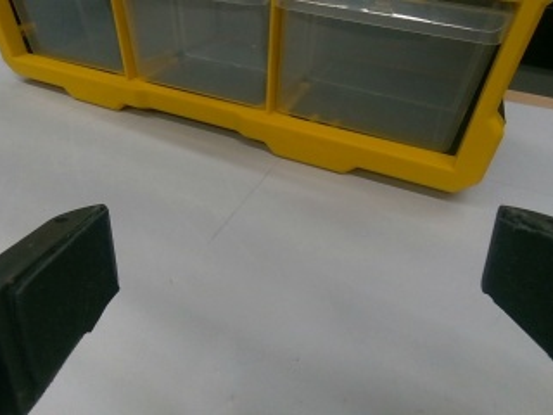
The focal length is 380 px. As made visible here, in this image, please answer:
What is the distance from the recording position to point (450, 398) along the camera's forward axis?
147mm

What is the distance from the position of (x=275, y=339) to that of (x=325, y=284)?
0.129 feet

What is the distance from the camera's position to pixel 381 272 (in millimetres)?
193

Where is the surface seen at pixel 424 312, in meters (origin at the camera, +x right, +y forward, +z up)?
(0.069, 0.176, -0.049)

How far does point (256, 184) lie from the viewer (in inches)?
9.56

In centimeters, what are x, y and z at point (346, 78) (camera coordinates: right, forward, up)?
(4.2, 22.5, 7.7)

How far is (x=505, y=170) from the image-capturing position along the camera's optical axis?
0.881 feet

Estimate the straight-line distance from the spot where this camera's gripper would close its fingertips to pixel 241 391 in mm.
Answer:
74

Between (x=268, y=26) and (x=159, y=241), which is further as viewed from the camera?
(x=268, y=26)

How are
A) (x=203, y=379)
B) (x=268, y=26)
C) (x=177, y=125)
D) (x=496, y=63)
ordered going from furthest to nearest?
(x=177, y=125)
(x=268, y=26)
(x=496, y=63)
(x=203, y=379)

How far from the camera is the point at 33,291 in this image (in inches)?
2.40

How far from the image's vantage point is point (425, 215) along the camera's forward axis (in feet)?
0.750

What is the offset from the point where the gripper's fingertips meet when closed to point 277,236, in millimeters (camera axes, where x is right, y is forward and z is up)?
(-6, 96, -9)

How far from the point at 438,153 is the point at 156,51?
0.206 metres

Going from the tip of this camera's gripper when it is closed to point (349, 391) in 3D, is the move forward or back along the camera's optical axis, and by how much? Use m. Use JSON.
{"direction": "forward", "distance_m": 0.034}

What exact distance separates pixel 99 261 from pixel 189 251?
0.115 m

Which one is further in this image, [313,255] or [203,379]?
[313,255]

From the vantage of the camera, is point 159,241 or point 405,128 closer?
point 159,241

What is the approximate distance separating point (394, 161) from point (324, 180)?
1.82 inches

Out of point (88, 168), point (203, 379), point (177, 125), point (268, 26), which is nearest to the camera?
point (203, 379)

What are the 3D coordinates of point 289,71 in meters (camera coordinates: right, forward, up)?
(0.008, 0.237, 0.086)

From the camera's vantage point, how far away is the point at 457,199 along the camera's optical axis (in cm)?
24.0

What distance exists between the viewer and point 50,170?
0.241 metres

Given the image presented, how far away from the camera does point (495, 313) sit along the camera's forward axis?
0.178 m

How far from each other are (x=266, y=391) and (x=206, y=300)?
0.164 ft

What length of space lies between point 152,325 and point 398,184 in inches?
6.82

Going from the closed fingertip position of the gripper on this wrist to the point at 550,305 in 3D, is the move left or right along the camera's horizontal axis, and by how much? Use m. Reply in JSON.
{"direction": "right", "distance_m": 0.049}
